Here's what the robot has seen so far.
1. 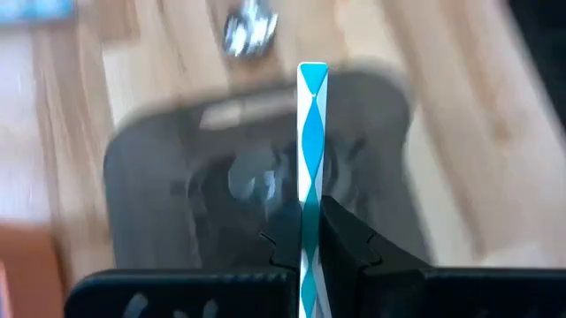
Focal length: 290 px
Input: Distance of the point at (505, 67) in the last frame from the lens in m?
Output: Around 0.208m.
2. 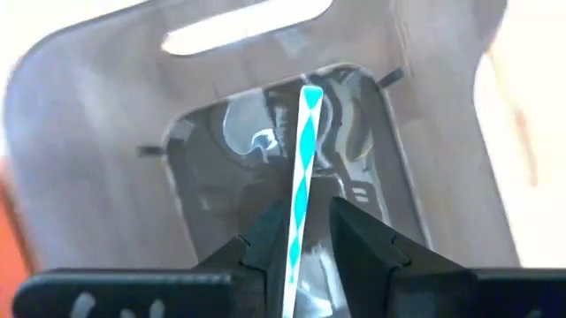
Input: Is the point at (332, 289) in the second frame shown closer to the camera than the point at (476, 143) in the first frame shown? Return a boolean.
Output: True
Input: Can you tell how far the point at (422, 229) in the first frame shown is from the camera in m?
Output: Around 0.191m.
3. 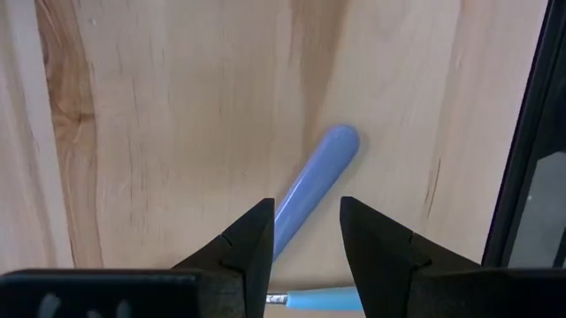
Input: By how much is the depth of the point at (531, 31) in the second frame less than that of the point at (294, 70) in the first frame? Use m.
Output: 0.055m.
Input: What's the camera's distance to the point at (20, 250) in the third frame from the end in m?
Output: Around 0.181m.
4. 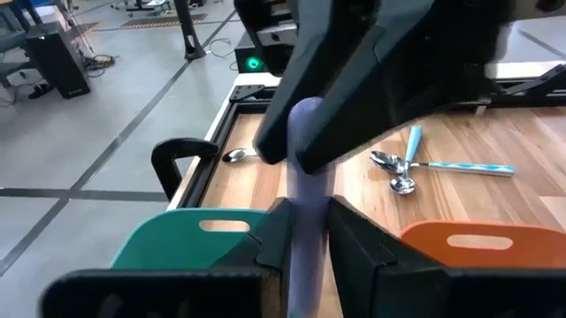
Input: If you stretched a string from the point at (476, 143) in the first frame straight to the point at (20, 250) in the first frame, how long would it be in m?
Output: Around 0.312m.
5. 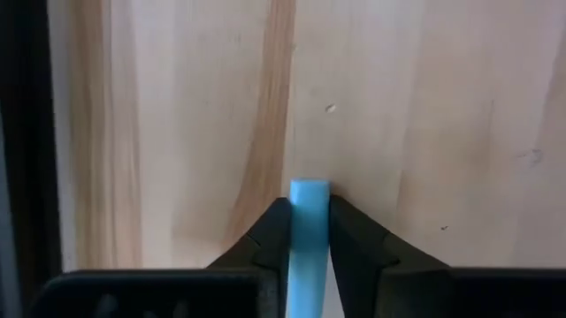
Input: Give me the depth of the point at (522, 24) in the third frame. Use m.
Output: Around 0.146m.
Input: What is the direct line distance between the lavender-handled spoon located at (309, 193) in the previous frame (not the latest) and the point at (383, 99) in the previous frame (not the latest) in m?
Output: Around 0.040m.
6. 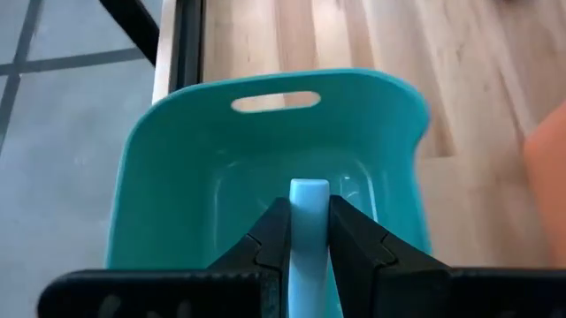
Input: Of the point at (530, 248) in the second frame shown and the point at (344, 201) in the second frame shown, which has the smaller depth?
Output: The point at (344, 201) in the second frame shown.
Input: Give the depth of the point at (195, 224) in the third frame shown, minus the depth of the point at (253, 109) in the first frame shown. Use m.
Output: -0.066m.
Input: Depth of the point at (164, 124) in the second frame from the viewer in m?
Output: Around 0.151m.
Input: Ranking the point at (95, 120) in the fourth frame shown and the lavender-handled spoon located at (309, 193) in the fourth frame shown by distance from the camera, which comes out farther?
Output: The point at (95, 120) in the fourth frame shown.
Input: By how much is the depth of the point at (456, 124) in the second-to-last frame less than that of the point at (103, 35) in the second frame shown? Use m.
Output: 0.060m.
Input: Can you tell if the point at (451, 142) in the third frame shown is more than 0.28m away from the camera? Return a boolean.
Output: False
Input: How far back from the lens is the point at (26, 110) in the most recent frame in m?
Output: Around 1.311m.
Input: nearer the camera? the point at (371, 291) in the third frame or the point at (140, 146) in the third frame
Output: The point at (371, 291) in the third frame.
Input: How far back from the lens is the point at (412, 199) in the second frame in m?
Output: Around 0.154m.
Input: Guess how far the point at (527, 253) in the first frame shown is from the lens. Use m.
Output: Around 0.189m.
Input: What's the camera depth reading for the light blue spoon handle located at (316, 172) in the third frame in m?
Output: Around 0.140m.
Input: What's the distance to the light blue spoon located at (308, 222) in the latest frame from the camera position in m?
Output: Around 0.091m.
